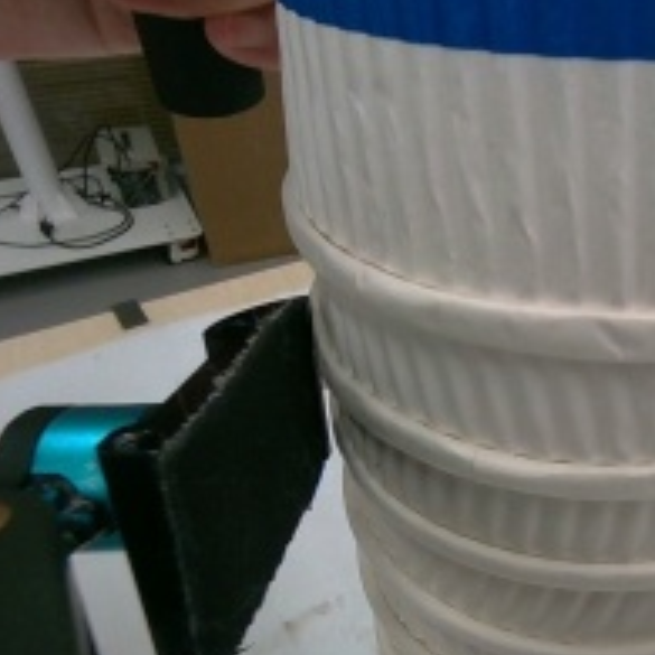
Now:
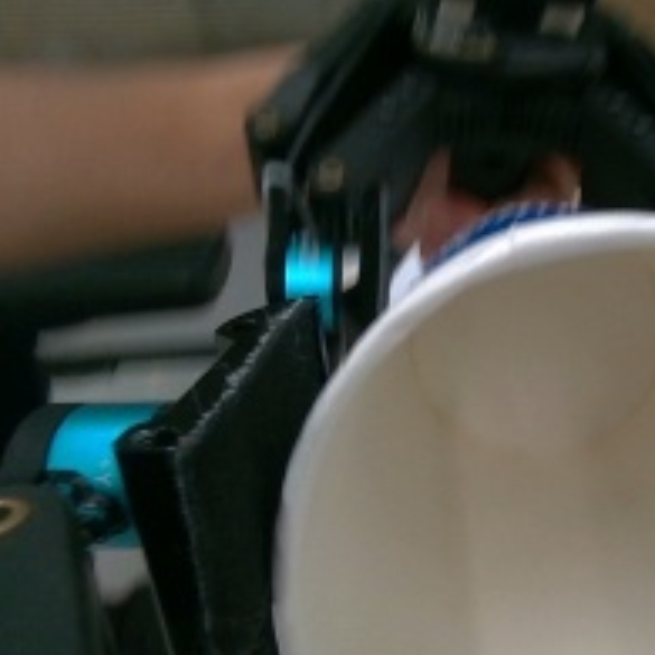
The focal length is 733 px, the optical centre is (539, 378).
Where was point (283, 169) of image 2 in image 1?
moved
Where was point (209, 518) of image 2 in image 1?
on the gripper
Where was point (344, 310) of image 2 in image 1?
moved
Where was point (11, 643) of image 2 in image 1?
on the gripper
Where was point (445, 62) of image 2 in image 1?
out of view
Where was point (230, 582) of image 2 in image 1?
on the gripper
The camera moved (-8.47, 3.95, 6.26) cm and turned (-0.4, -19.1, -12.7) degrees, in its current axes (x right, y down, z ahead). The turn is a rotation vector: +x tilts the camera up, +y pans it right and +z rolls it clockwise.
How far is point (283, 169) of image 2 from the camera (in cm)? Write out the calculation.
Same point in image 1: it moved, so can't triangulate
Estimated depth ≈ 15.2 cm
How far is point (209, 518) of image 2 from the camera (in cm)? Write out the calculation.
Same point in image 1: it moves with the camera, so can't triangulate
Estimated depth ≈ 7.4 cm
